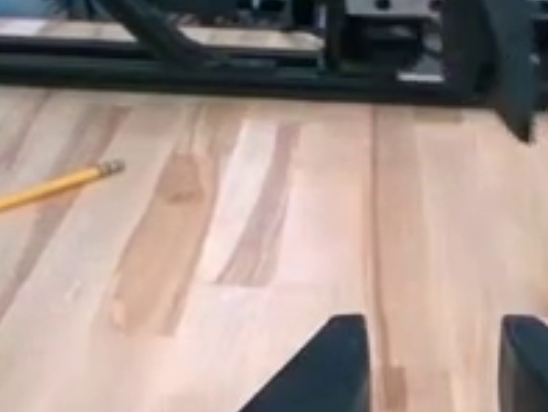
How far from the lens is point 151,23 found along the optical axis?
29.07 inches

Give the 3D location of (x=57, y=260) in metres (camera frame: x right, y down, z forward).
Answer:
(-0.116, 0.029, 0.509)

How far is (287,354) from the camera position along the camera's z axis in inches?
17.00

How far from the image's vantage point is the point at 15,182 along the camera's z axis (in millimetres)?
594

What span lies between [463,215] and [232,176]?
154 mm

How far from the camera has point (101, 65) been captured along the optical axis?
746mm

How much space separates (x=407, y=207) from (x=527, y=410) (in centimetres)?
47.5

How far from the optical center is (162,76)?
73.7 cm

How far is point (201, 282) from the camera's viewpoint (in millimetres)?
488

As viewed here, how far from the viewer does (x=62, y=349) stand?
43.5 cm

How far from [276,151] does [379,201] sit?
10.2cm

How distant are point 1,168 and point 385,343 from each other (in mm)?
305

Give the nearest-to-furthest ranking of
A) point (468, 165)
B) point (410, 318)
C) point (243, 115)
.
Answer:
point (410, 318)
point (468, 165)
point (243, 115)

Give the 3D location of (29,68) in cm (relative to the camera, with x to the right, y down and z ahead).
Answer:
(-19.3, -11.0, 74.8)

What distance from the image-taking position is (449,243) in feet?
1.72

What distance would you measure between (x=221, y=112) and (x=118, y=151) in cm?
10.1

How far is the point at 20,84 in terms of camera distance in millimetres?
750

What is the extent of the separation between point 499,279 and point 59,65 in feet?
1.37

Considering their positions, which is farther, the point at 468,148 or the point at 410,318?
the point at 468,148

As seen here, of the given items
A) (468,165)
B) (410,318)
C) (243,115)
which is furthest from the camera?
(243,115)

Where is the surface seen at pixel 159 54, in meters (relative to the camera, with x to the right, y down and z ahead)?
(-0.091, -0.123, 0.751)

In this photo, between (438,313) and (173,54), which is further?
(173,54)
